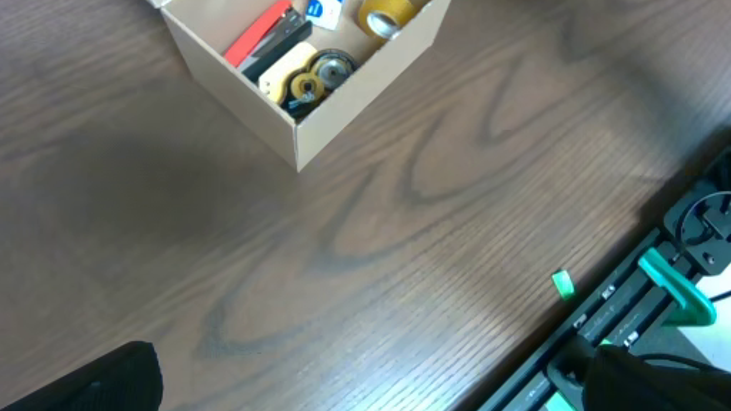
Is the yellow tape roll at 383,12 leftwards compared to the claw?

no

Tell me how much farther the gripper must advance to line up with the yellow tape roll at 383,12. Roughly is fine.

Looks like 15 in.

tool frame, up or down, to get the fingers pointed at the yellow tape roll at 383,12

The gripper should go up.

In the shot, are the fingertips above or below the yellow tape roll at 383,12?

The fingertips appear below the yellow tape roll at 383,12 in the shot.

